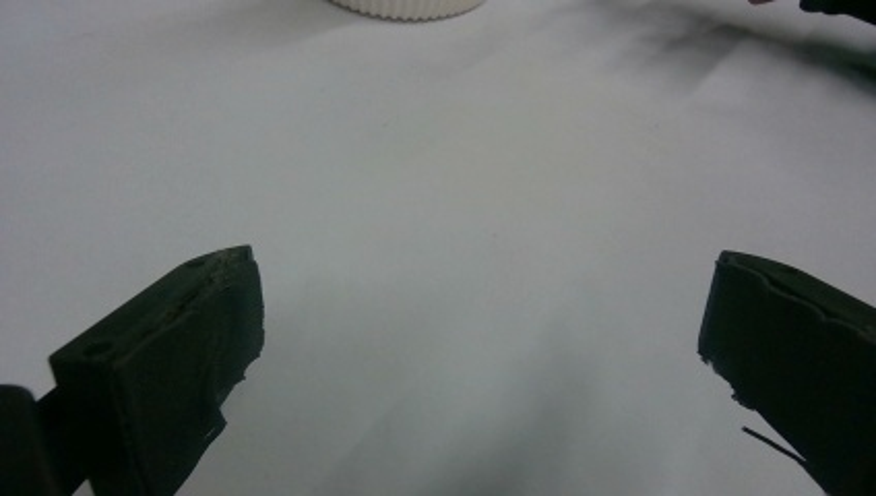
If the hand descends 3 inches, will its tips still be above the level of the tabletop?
No
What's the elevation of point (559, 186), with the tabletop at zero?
0.0 inches
